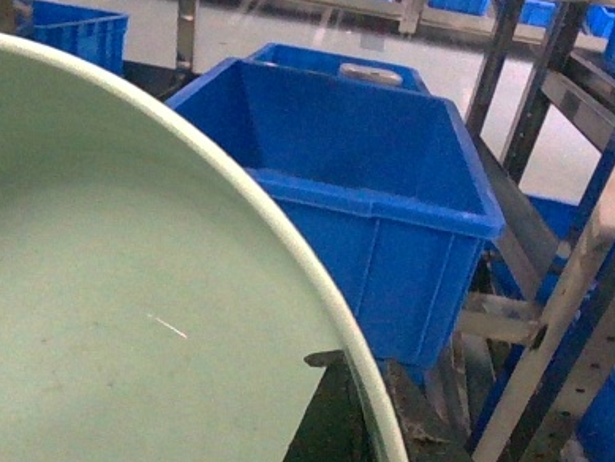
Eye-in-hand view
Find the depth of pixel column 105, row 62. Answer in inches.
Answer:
52.0 inches
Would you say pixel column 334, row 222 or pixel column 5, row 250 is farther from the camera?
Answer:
pixel column 334, row 222
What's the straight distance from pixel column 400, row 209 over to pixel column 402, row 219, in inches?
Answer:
0.3 inches
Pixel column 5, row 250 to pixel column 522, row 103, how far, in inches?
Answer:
52.1 inches
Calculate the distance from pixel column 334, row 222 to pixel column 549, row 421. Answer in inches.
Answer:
21.1 inches
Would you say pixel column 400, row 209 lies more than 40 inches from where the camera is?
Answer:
no
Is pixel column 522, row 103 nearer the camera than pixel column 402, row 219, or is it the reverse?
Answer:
pixel column 402, row 219
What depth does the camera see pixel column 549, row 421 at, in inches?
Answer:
35.4 inches
